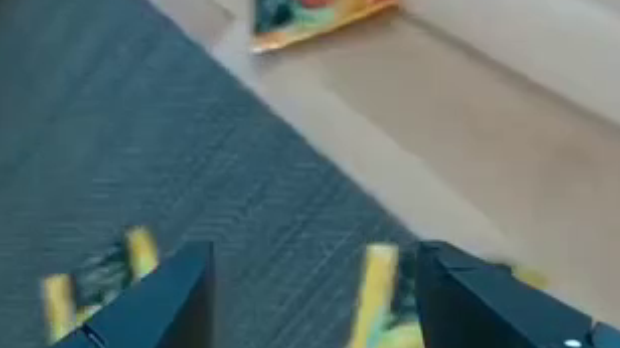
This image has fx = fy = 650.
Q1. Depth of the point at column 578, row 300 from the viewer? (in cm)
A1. About 22.6cm

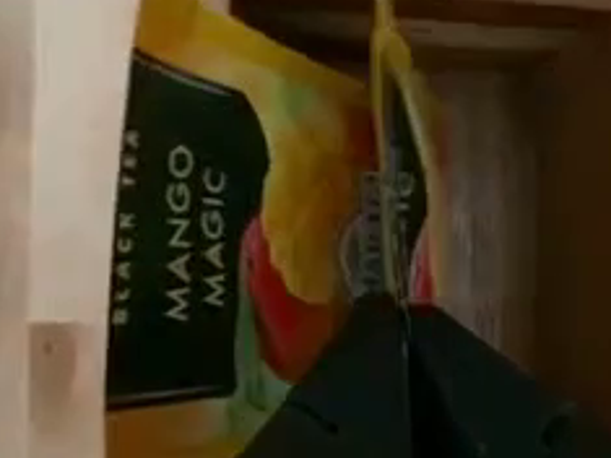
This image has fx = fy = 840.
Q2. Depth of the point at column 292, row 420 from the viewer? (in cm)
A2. About 7.4cm

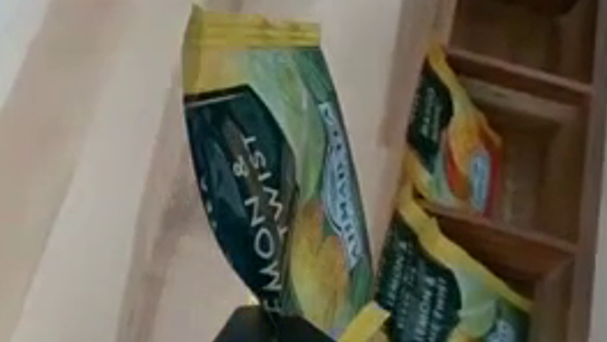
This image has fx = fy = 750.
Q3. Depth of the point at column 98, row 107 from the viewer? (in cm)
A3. About 35.5cm

